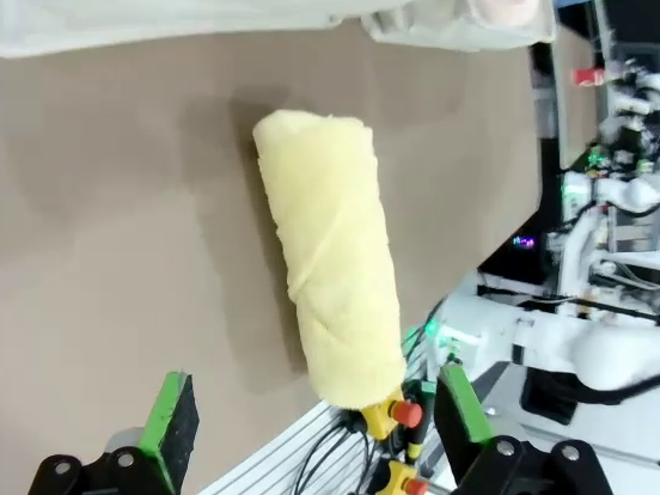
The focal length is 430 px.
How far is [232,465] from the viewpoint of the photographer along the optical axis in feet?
1.01

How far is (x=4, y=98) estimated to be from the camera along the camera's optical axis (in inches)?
6.56

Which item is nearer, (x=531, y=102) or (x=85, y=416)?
(x=85, y=416)

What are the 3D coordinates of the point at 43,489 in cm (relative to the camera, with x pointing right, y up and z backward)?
(-6.6, -5.6, -7.4)

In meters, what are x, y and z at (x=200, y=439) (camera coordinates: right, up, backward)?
(-0.093, -0.139, -0.284)

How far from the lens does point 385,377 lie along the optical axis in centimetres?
31.5

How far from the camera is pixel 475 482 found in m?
0.08

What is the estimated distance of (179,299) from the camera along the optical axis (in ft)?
0.86

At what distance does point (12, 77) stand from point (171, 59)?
99mm

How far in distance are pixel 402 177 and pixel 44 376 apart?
0.36m

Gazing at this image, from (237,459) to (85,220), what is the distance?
0.22 meters

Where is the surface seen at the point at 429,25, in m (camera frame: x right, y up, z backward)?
(0.091, 0.198, -0.346)

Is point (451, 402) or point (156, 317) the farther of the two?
point (156, 317)

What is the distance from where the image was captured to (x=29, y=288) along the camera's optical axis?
19.0cm

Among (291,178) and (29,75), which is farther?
(291,178)

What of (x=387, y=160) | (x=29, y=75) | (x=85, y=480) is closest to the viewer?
(x=85, y=480)

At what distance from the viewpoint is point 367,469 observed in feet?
2.40

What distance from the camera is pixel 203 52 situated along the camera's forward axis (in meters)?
0.25

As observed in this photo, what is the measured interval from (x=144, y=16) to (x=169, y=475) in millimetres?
202

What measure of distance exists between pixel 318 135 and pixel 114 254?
0.459 ft

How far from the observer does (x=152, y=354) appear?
0.822 ft

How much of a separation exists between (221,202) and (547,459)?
0.24m

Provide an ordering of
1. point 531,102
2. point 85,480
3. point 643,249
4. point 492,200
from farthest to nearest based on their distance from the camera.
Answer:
point 643,249, point 531,102, point 492,200, point 85,480
